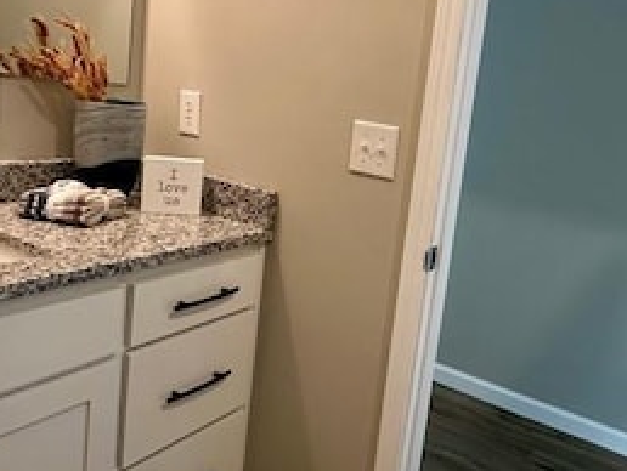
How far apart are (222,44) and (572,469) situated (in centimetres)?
187

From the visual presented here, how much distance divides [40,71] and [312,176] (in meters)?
0.72

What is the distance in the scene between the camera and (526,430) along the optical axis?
2568 millimetres

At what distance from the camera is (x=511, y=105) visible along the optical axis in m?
2.52

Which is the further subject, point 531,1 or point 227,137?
point 531,1

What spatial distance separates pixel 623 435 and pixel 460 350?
73 cm

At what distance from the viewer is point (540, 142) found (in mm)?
2465

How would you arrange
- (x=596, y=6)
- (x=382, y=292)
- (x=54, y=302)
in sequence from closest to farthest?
1. (x=54, y=302)
2. (x=382, y=292)
3. (x=596, y=6)

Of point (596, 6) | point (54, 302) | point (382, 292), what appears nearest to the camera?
point (54, 302)

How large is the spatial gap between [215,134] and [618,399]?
1772 millimetres

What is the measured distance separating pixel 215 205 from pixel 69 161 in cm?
40

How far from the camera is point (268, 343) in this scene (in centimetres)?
181

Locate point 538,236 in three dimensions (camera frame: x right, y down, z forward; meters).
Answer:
(0.91, 0.00, 2.53)

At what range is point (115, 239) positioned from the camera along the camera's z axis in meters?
1.49

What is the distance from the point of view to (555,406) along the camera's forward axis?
2573mm

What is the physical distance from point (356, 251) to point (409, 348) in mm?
262

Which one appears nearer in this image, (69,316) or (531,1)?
(69,316)

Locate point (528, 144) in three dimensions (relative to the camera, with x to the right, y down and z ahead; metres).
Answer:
(0.87, -0.37, 2.50)

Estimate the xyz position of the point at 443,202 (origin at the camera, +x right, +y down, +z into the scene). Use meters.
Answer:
(0.30, -0.08, 1.45)

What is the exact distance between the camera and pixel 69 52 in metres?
1.74

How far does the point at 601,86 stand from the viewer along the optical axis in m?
2.28

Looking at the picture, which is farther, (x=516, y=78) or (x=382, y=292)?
(x=516, y=78)

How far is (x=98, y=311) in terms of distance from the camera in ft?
4.48
